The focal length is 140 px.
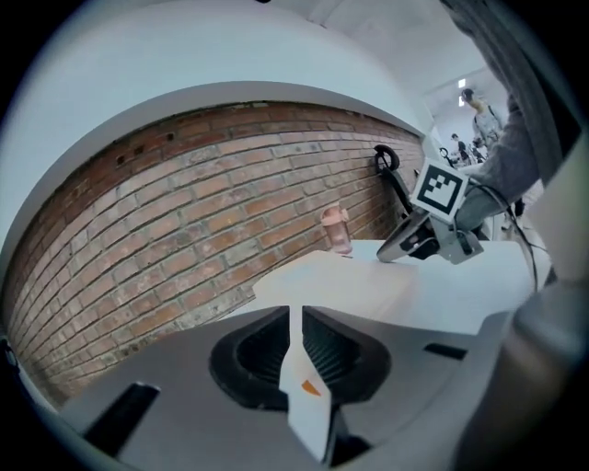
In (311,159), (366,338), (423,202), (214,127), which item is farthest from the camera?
(311,159)

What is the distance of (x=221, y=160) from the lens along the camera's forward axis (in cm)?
38.9

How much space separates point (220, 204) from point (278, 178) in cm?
22.3

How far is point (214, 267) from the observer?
0.380m

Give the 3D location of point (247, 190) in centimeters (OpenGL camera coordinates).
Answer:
(-16.2, 14.9, -42.9)

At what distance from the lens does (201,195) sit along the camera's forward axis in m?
0.364

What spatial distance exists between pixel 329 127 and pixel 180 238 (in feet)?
2.654

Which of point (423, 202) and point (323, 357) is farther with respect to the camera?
point (423, 202)

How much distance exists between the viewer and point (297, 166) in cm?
51.5

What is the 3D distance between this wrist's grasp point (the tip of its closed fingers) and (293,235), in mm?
396

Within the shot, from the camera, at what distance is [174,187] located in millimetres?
325

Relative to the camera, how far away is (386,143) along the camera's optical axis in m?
0.885

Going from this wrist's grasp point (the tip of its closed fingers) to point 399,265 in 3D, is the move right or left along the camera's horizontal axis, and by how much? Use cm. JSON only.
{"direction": "right", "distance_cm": 18.0}

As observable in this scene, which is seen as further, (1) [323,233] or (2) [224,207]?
(1) [323,233]

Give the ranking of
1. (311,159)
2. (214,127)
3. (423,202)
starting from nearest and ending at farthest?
(423,202), (214,127), (311,159)

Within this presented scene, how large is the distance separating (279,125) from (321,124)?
9.59 inches

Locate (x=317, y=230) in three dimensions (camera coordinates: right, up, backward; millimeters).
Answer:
(88, 23, -553)

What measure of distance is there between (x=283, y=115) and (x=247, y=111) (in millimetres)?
160

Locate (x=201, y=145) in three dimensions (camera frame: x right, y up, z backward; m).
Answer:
(-0.314, 0.299, -0.355)

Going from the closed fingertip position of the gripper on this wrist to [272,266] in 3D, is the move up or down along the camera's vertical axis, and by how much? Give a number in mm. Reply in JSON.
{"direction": "down", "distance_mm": 51}

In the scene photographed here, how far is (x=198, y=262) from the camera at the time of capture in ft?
1.174

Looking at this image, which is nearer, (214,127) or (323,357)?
(323,357)

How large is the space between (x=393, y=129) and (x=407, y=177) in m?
0.526

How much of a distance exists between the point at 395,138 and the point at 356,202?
41.24 inches

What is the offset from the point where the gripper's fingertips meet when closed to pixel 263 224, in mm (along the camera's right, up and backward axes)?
(-117, 91, -343)

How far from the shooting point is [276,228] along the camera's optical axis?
474 mm

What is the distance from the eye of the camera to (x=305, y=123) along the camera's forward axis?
533 mm
